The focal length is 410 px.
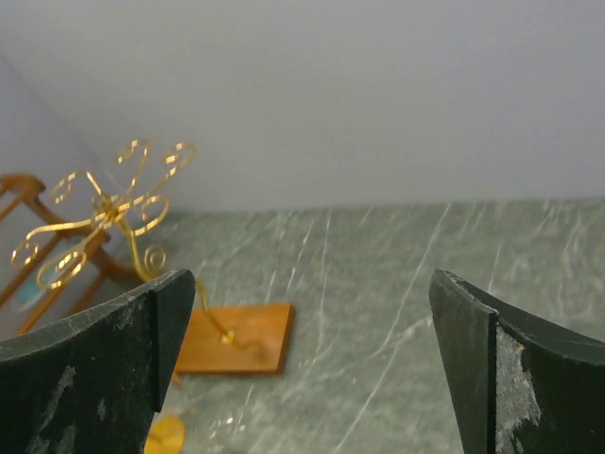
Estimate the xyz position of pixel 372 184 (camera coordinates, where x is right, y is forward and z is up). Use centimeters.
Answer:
(13.7, 78.5, 8.1)

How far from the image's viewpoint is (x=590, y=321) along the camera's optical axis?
0.523 metres

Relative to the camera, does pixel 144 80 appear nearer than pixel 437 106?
No

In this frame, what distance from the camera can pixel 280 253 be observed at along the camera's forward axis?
819 mm

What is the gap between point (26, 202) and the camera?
784 millimetres

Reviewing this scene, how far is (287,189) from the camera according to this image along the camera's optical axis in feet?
2.860

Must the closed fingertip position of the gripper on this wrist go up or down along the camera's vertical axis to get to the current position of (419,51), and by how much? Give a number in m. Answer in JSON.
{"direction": "up", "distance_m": 0.265}

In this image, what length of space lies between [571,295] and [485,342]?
575mm

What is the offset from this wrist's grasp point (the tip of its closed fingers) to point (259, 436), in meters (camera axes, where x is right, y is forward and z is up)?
(-0.063, 0.435, -0.279)

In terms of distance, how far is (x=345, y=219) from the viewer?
819 millimetres

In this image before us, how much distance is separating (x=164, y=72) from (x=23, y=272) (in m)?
0.466

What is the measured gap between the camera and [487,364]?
0.304 feet

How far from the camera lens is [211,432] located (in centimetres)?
61.6

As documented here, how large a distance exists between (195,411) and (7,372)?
0.652m

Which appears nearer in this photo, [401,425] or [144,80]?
[401,425]

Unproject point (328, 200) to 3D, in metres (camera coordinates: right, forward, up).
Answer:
(0.056, 0.855, 0.056)

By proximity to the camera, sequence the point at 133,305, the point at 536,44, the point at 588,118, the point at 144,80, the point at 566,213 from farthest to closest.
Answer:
1. the point at 144,80
2. the point at 566,213
3. the point at 588,118
4. the point at 536,44
5. the point at 133,305

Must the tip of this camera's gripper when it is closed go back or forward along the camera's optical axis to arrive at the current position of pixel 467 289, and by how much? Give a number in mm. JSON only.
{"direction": "back", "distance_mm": 38}

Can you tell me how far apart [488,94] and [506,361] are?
588mm

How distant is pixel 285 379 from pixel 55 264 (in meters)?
0.492

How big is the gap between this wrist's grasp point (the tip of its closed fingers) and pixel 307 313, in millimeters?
565

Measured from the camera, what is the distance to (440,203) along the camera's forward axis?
758 mm

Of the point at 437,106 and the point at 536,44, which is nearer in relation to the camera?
the point at 536,44

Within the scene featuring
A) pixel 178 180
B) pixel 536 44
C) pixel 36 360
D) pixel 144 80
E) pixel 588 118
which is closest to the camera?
pixel 36 360

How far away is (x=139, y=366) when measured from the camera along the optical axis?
0.108m

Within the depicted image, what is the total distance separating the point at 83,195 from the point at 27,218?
151mm

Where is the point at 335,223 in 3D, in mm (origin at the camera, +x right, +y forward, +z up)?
(67, 823, 7)
